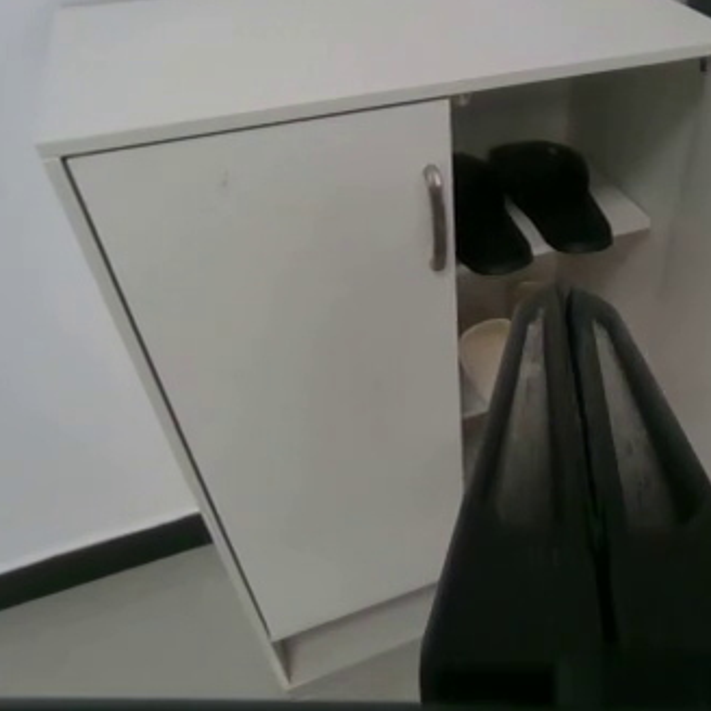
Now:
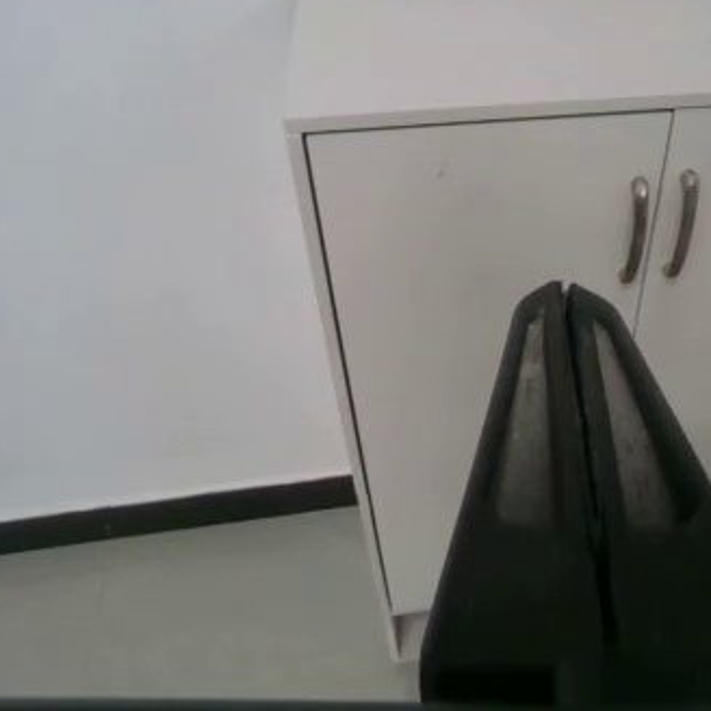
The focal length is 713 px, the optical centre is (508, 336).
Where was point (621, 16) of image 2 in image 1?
[400, 11]
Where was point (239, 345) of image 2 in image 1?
[63, 392]
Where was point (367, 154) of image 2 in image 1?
[138, 172]
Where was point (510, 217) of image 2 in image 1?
[308, 220]
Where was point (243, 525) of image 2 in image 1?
[104, 582]
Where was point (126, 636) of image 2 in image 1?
out of view
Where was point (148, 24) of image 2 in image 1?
out of view
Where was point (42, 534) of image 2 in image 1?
out of view
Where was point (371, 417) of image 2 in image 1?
[203, 442]
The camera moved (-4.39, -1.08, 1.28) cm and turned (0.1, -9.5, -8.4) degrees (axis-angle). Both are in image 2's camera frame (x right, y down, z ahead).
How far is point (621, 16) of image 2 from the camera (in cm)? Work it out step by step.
In image 1: (400, 11)
Lens distortion: small
Corrected for the turn = (400, 11) rotated by (-0.1, 9.5, 8.4) degrees = (567, 11)
Shift in x = 567 - 621 = -54 px
Pixels from centre = 567 - 508 = 59 px
Depth = (focal length * move right - pixels from centre * move ahead) / shift = (713 * (-4.39) - 59 * 1.28) / (-54) = (-3130.07 - 75.52) / (-54) = -3205.59 / (-54) = 59.4 cm
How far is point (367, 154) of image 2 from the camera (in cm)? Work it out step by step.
In image 1: (138, 172)
Lens distortion: small
Corrected for the turn = (138, 172) rotated by (-0.1, 9.5, 8.4) degrees = (302, 143)
Shift in x = 302 - 367 = -65 px
Pixels from centre = 302 - 508 = -206 px
Depth = (focal length * move right - pixels from centre * move ahead) / shift = (713 * (-4.39) - (-206) * 1.28) / (-65) = (-3130.07 - (-263.68)) / (-65) = -2866.39 / (-65) = 44.1 cm
